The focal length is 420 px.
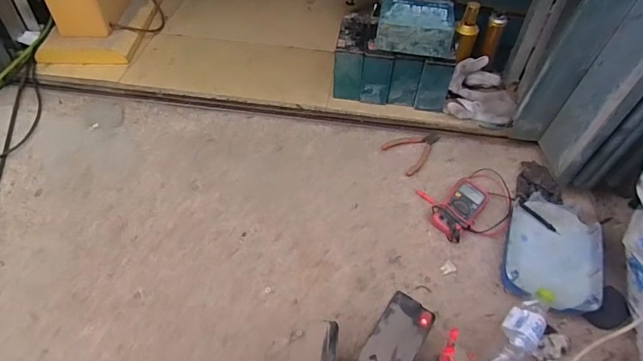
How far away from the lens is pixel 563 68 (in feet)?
2.952

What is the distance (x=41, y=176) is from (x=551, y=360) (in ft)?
3.838

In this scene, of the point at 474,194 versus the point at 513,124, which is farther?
the point at 513,124

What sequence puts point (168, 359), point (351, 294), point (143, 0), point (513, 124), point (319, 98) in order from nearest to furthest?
point (168, 359), point (351, 294), point (513, 124), point (319, 98), point (143, 0)

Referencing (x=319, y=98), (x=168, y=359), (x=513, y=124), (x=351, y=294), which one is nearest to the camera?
(x=168, y=359)

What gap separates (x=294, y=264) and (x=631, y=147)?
750 mm

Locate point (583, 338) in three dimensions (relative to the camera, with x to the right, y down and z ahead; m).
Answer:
(0.518, 0.313, 0.849)

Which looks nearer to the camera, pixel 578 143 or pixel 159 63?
pixel 578 143

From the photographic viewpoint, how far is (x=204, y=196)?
3.238 ft

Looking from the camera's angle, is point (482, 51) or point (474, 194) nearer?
point (474, 194)

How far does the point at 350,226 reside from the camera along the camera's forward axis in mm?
950

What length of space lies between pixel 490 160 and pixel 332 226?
17.35 inches

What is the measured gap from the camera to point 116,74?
119.4cm

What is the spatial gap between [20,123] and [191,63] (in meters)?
0.481

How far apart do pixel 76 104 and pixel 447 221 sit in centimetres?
101.1

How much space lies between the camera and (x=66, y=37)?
1.244 m

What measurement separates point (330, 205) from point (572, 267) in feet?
1.740

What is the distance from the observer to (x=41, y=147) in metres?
1.051

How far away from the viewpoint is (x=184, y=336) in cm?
81.3

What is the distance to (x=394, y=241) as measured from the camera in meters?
0.926

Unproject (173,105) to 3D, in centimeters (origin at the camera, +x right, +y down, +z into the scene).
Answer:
(-40.6, -20.8, 115.0)

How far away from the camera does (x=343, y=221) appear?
0.955 m

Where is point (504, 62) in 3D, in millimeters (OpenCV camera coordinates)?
(530, -343, 1212)
